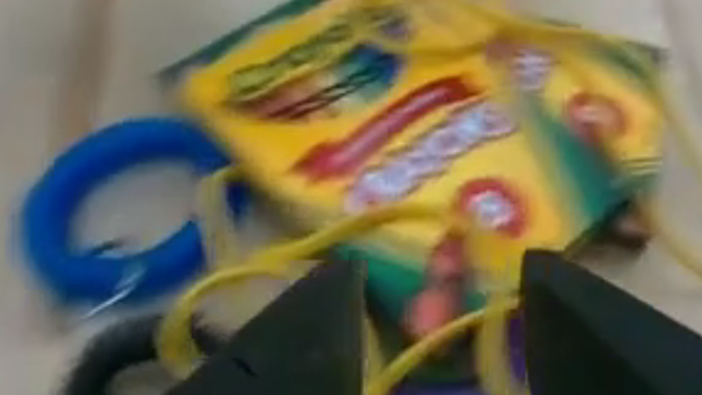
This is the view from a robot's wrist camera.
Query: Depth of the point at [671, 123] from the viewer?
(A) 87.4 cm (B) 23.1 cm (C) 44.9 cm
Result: B
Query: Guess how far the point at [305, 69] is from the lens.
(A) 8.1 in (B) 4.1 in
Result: A
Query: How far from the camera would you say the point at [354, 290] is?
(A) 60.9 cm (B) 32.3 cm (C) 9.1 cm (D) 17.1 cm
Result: C
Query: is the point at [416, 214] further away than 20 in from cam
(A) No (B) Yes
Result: A
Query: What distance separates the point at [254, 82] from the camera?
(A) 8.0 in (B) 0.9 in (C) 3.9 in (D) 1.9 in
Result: A
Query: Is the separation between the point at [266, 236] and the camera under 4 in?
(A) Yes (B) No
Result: B
